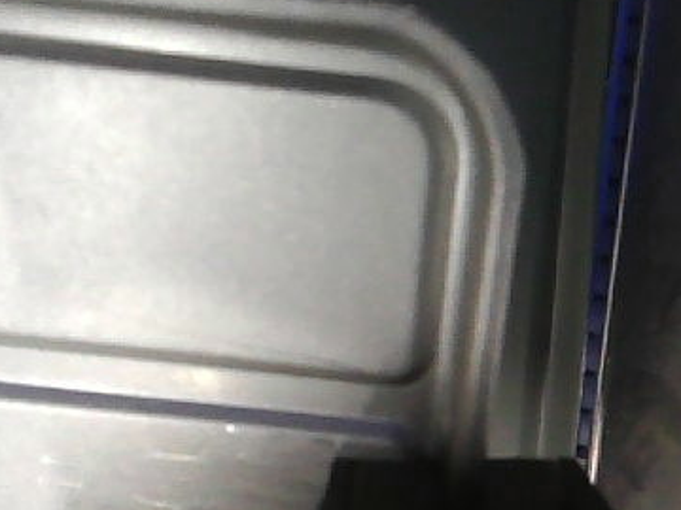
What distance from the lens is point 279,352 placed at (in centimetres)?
12.2

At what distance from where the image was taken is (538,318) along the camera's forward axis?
27.8 centimetres

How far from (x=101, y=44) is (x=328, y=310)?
4.2 cm

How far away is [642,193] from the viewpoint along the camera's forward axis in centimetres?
29.2

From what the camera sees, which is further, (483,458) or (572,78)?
(572,78)

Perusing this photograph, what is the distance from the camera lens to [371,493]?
102 mm

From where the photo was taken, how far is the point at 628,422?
0.29m

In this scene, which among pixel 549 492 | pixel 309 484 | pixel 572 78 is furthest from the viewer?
pixel 572 78

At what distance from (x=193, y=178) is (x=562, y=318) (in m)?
0.18

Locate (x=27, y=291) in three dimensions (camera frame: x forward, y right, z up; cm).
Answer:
(12.5, -4.0, -0.5)

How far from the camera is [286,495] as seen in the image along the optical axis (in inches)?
4.94

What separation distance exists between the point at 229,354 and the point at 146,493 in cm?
2.4

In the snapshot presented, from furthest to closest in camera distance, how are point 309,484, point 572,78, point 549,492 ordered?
point 572,78, point 309,484, point 549,492

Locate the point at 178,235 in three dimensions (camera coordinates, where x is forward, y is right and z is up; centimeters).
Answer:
(12.1, -2.0, 0.2)

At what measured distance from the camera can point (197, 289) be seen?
122 mm

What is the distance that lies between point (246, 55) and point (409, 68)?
20 millimetres

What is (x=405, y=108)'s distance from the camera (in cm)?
11.3

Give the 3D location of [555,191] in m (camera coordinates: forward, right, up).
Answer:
(0.282, 0.066, 0.020)

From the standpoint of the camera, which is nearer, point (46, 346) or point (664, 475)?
point (46, 346)

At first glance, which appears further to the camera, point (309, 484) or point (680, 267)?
point (680, 267)

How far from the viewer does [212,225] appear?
0.12m

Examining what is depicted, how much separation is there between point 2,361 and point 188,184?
0.115 ft
